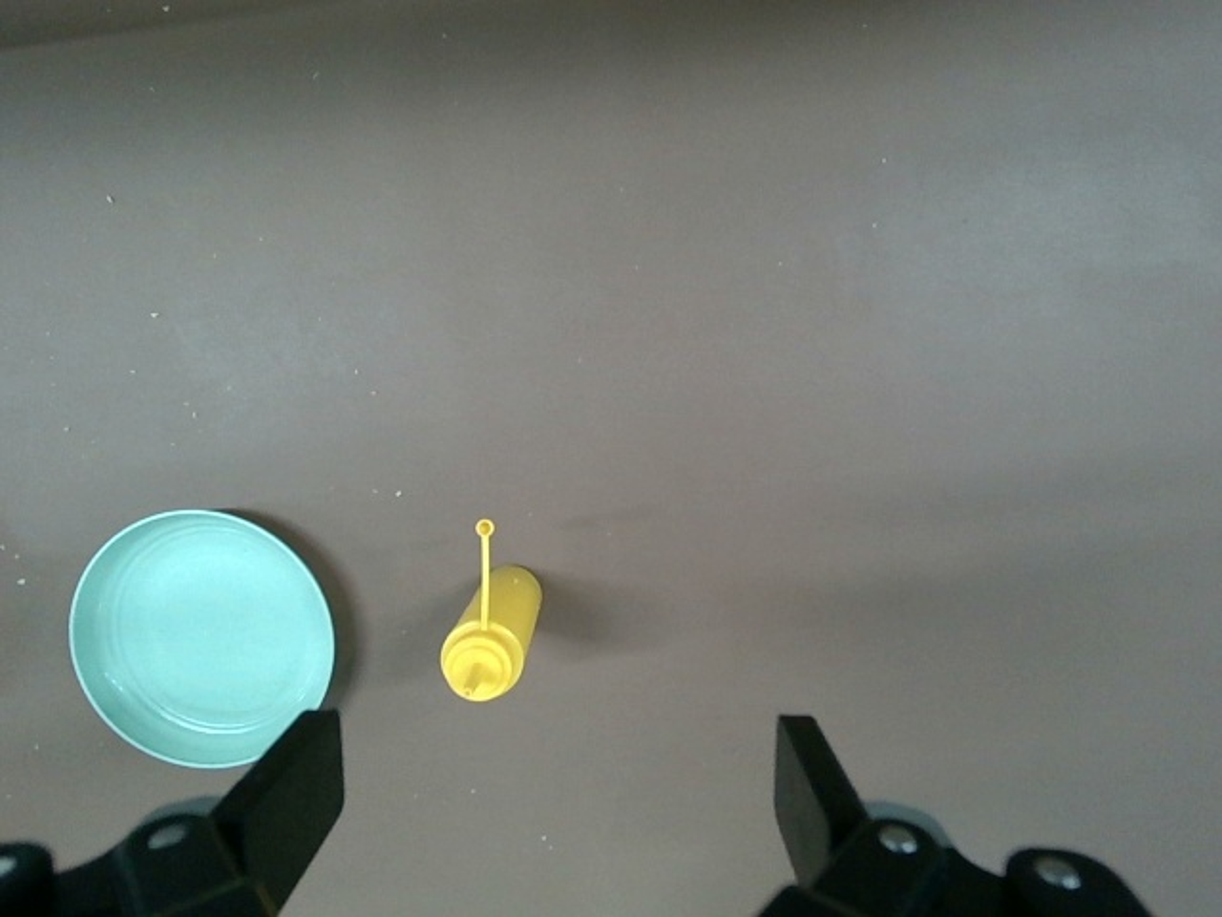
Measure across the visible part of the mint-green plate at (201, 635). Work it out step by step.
Physical span ≈ 19.5 cm
Edge pixels: (103, 719), (293, 553)
Span in pixels = sqrt((293 - 103)^2 + (719 - 553)^2) = 252 px
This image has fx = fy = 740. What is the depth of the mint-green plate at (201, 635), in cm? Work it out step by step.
Distance from the camera = focal length * physical span / span in pixels = 740 * 19.5 / 252 = 57.3 cm
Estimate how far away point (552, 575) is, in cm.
56.0
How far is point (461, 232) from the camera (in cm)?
53.4
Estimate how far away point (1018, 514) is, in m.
0.548
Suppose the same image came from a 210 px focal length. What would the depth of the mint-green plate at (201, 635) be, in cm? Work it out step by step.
Distance from the camera = focal length * physical span / span in pixels = 210 * 19.5 / 252 = 16.2 cm
